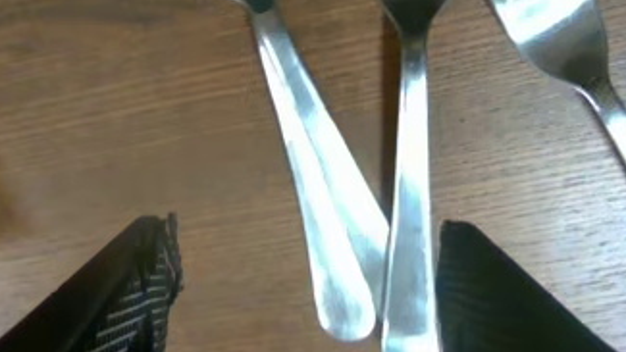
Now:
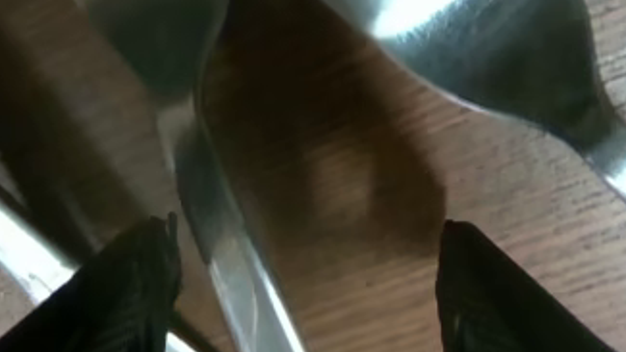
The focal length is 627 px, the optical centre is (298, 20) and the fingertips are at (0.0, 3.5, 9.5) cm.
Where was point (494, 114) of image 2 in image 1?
[556, 80]
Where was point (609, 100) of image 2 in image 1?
[610, 84]
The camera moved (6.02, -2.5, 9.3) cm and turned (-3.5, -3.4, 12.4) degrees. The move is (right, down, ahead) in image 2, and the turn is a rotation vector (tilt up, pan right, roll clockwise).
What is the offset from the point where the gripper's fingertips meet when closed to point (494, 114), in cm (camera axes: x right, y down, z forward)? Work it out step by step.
Same point in image 1: (556, 80)
Lens distortion: small
Corrected for the turn = (556, 80) rotated by (3.5, 3.4, -12.4) degrees = (603, -19)
Disparity in y = -19 - 114 = -133 px
Pixels from centre = -19 - 20 = -39 px
Depth = (focal length * move down - pixels from centre * move ahead) / disparity = (627 * (-2.5) - (-39) * 9.3) / (-133) = (-1567.5 - (-362.7)) / (-133) = -1204.8 / (-133) = 9.1 cm
Right of the camera = (x - centre x) * depth / focal length = (494 - 298) * 9.1 / 627 = 2.8 cm
Down from the camera = (y - centre y) * depth / focal length = (114 - 20) * 9.1 / 627 = 1.4 cm
From the fingertips = (right, down, depth) - fingertips = (2.8, 1.4, 9.1) - (0.0, 3.5, 9.5) = (2.8, -2.1, -0.4) cm
Between the fingers? no
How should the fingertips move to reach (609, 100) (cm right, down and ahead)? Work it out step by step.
Same point in image 1: (610, 84)
Lens distortion: small
Corrected for the turn = (610, 84) rotated by (3.5, 3.4, -12.4) degrees = (660, -27)
Disparity in y = -27 - 100 = -127 px
Pixels from centre = -27 - 20 = -47 px
Depth = (focal length * move down - pixels from centre * move ahead) / disparity = (627 * (-2.5) - (-47) * 9.3) / (-127) = (-1567.5 - (-437.1)) / (-127) = -1130.4 / (-127) = 8.9 cm
Right of the camera = (x - centre x) * depth / focal length = (609 - 298) * 8.9 / 627 = 4.4 cm
Down from the camera = (y - centre y) * depth / focal length = (100 - 20) * 8.9 / 627 = 1.1 cm
From the fingertips = (right, down, depth) - fingertips = (4.4, 1.1, 8.9) - (0.0, 3.5, 9.5) = (4.4, -2.4, -0.6) cm
Between the fingers? no
